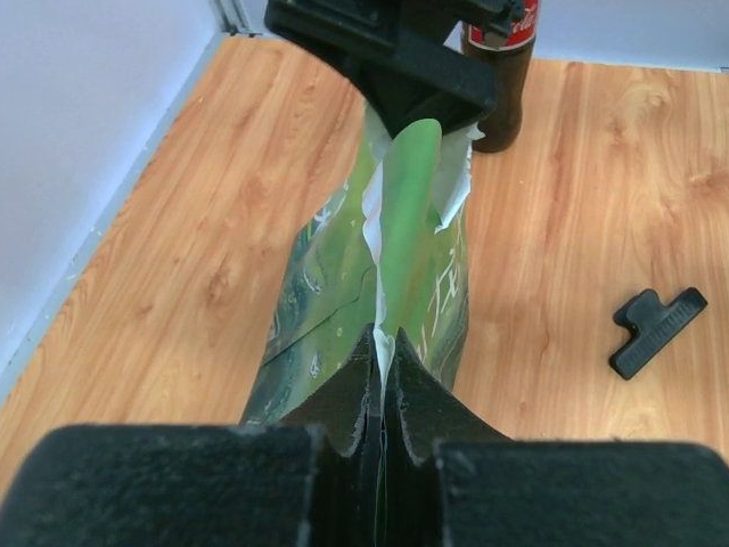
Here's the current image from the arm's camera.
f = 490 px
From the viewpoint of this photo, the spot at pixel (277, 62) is 63.3 cm away.
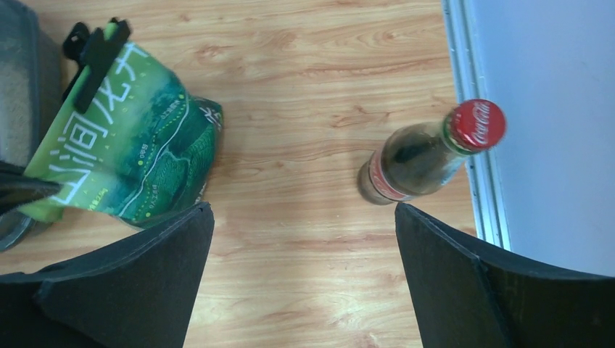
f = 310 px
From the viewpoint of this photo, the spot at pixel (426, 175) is 22.7 cm away.
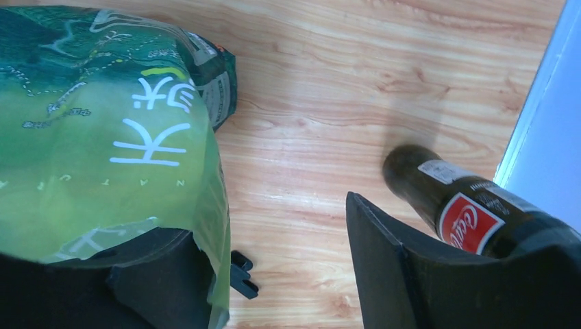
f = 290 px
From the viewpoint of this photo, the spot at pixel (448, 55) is 32.1 cm away.
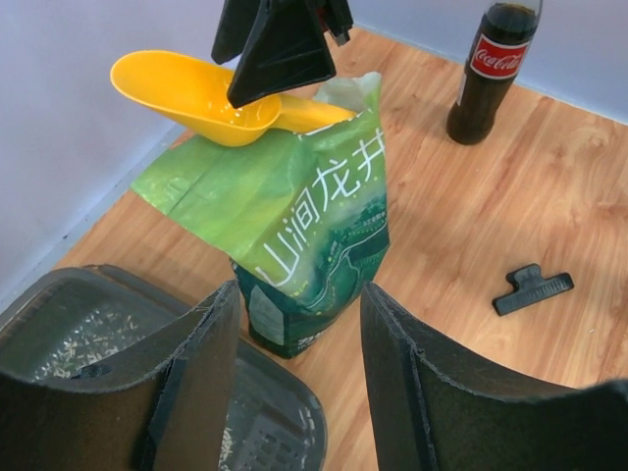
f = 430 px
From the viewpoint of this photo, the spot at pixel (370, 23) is 81.8 cm away.
